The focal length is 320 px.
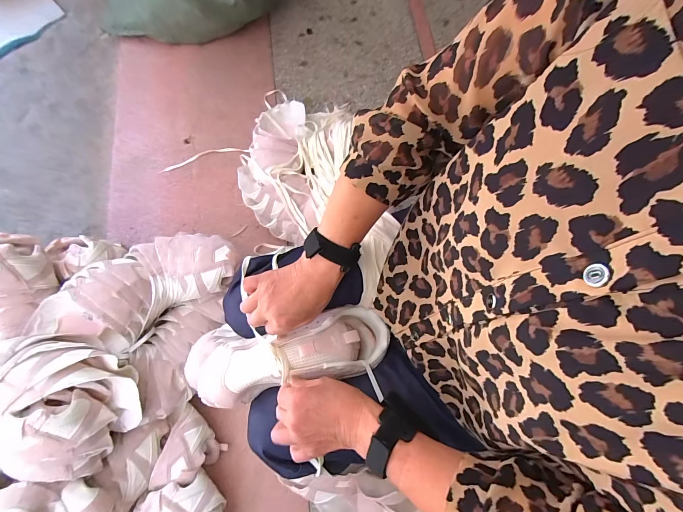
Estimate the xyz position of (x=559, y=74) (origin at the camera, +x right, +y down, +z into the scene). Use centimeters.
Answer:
(12.3, -10.2, 17.9)

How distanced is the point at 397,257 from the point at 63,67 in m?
1.39

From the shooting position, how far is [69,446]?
1.829ft

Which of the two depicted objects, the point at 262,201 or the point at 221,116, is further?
the point at 221,116

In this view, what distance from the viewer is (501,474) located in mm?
258

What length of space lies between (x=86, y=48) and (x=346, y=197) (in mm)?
1352

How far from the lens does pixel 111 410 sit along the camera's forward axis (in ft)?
2.07

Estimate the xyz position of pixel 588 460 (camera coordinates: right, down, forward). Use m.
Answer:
(0.144, 0.119, 0.186)

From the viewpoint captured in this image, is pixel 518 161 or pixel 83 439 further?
pixel 83 439

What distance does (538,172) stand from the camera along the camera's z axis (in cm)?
19.2

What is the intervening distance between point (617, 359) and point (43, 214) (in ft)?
4.19

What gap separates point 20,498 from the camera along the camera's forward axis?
0.54 meters

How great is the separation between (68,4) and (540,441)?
69.68 inches

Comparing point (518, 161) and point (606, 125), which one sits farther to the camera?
point (518, 161)

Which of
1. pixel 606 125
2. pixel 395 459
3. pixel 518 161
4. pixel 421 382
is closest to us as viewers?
pixel 606 125

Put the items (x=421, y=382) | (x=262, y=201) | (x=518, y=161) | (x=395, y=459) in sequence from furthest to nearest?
(x=262, y=201), (x=421, y=382), (x=395, y=459), (x=518, y=161)

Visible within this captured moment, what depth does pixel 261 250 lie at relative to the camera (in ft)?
2.99

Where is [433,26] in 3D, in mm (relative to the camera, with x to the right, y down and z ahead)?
(357, -894, 1243)

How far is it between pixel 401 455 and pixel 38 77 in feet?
5.03

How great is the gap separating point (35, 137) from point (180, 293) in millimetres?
796

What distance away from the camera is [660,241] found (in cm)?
14.3

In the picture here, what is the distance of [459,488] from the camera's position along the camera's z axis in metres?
0.25

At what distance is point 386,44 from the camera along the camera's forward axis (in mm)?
1201
